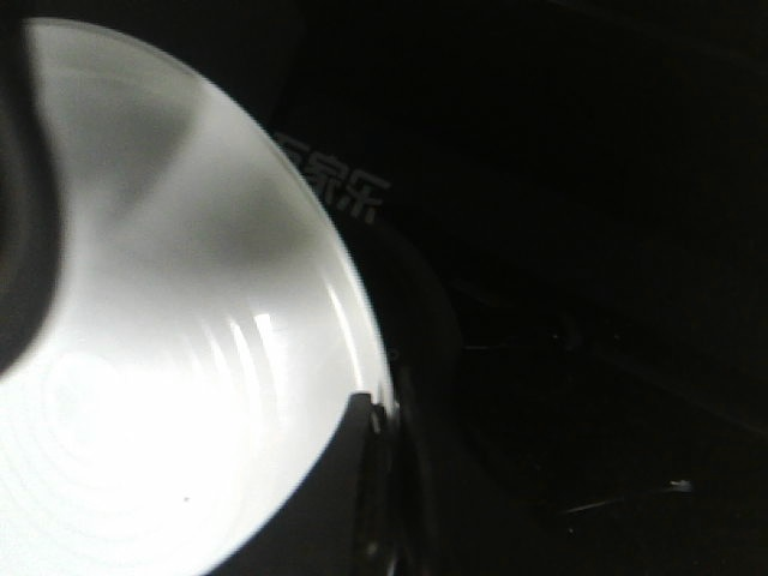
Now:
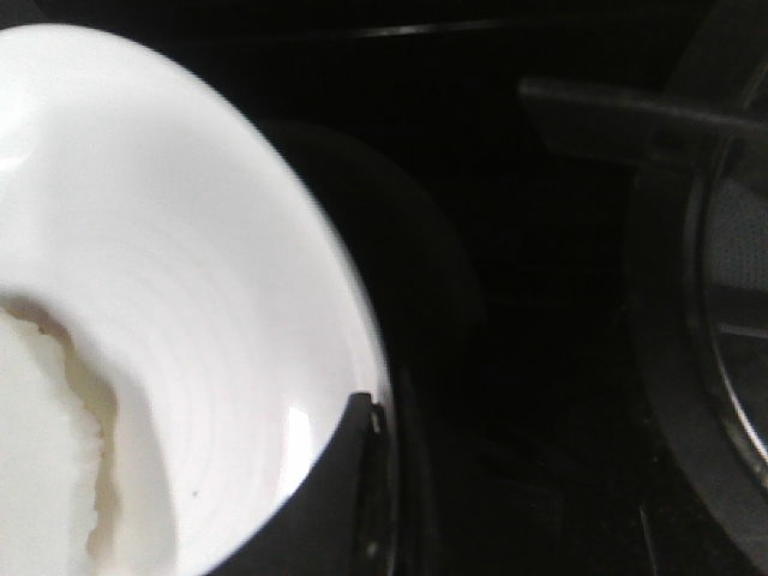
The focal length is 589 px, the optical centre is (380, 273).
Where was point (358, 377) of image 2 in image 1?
moved
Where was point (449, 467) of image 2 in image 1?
on the gripper
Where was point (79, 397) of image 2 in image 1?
out of view
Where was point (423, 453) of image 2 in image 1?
on the gripper
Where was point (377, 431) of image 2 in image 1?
on the gripper
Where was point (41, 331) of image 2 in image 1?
out of view
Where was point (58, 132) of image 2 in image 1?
out of view
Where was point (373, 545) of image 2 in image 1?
on the gripper
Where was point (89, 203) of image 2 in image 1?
out of view
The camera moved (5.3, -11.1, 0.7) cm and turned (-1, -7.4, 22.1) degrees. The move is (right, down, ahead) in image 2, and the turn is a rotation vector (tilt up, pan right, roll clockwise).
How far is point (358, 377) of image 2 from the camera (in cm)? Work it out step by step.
Same point in image 1: it moved, so can't triangulate
Depth by eye ~ 11.8 cm
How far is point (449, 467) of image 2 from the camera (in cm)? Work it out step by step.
Same point in image 1: it moves with the camera, so can't triangulate
Depth by eye ~ 7.5 cm
